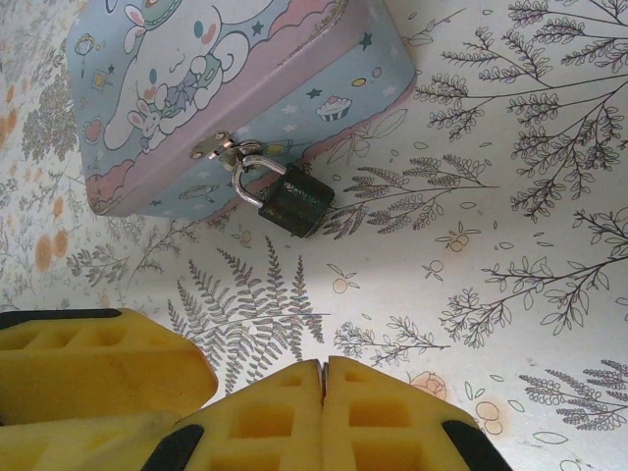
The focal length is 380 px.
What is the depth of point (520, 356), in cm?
15.5
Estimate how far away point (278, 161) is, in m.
0.210
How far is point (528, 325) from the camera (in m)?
0.154
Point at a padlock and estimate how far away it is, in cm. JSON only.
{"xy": [297, 201], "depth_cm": 19.5}
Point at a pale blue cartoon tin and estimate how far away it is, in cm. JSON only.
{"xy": [285, 74], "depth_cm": 14.1}
